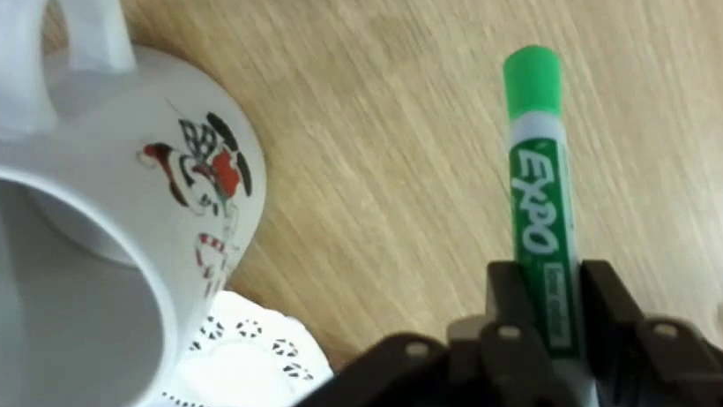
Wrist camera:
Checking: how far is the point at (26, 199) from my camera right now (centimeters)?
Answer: 26.0 centimeters
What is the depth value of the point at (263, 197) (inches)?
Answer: 10.0 inches
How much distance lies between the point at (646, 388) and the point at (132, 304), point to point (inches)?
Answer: 7.6 inches
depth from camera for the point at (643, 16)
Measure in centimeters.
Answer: 23.1 centimeters
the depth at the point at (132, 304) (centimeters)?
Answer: 25.0 centimeters
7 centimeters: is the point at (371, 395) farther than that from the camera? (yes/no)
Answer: Yes
